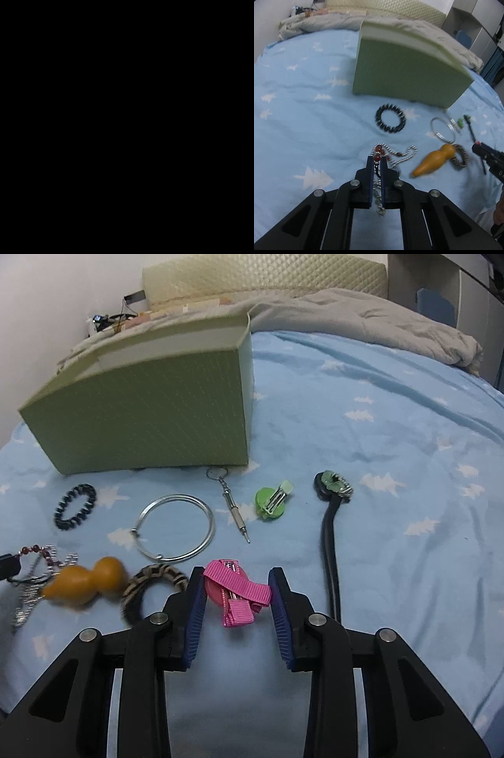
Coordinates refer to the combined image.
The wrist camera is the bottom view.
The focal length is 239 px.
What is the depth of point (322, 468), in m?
0.200
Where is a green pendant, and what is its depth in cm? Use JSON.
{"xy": [334, 483], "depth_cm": 17.8}
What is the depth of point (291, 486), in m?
0.182
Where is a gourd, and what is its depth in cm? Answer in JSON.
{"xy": [86, 582], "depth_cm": 13.3}
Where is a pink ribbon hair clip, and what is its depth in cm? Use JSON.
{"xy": [237, 593], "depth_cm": 10.1}
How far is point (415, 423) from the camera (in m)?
0.232
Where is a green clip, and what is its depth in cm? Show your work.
Pixel: (270, 502)
Endpoints: (271, 487), (280, 516)
Span in the image = sqrt((280 - 271)^2 + (516 - 487)^2) = 30 px
Physical span ≈ 2.3 cm
Distance from the camera = focal length * physical span / span in the image = 239 * 2.3 / 30 = 18.3 cm
